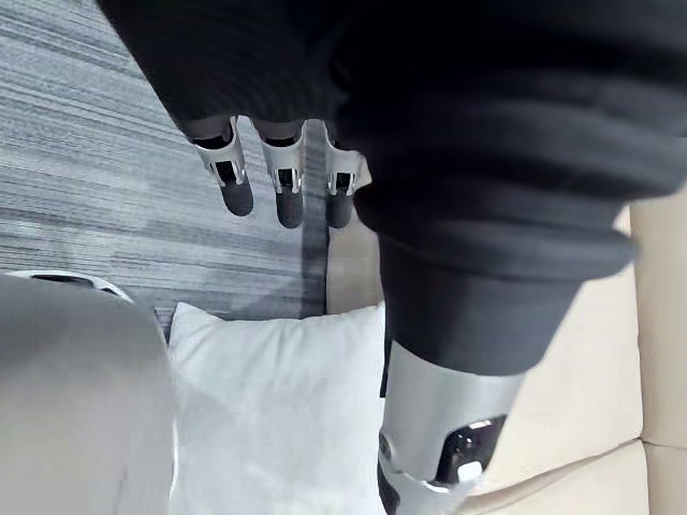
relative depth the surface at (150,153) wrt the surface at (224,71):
18 inches
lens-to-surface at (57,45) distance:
18 inches
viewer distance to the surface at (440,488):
3 inches
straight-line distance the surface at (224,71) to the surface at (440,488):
4 inches
